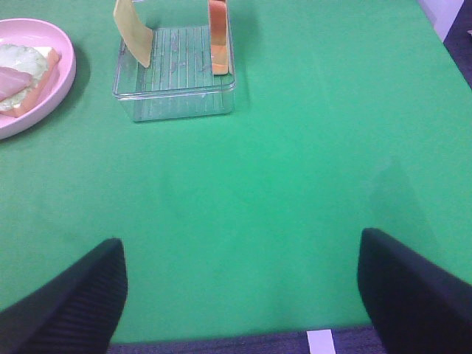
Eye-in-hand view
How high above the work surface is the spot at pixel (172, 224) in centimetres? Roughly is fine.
approximately 0 cm
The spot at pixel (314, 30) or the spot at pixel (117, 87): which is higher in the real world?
the spot at pixel (117, 87)
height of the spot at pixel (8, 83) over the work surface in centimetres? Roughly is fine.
approximately 3 cm
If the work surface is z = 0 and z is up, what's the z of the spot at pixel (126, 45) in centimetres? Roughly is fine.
approximately 4 cm
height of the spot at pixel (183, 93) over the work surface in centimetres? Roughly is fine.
approximately 5 cm
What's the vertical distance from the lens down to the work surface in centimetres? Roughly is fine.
approximately 33 cm
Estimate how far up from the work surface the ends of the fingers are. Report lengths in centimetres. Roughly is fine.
approximately 21 cm
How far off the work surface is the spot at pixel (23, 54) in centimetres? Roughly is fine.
approximately 3 cm
